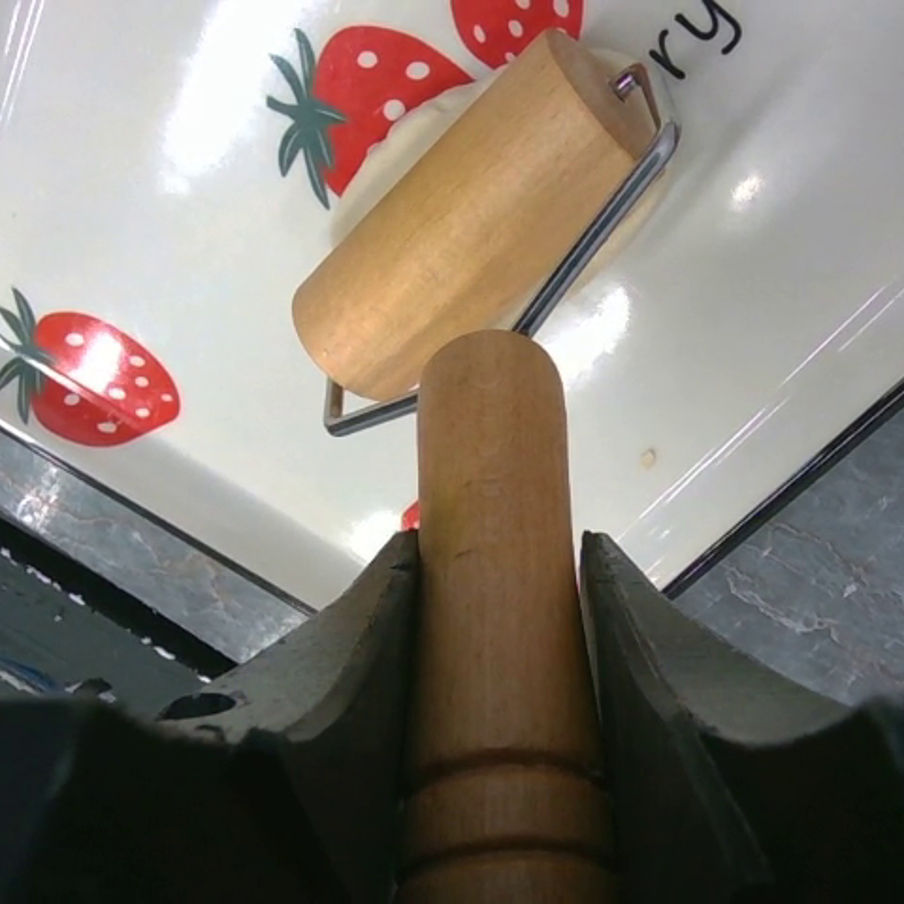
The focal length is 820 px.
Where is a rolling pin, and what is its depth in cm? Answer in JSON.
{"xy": [451, 253], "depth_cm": 18.5}
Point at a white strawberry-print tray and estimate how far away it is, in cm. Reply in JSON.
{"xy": [123, 145], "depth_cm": 22.5}
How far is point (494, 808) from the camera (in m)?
0.10
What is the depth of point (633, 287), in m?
0.23
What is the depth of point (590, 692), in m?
0.12
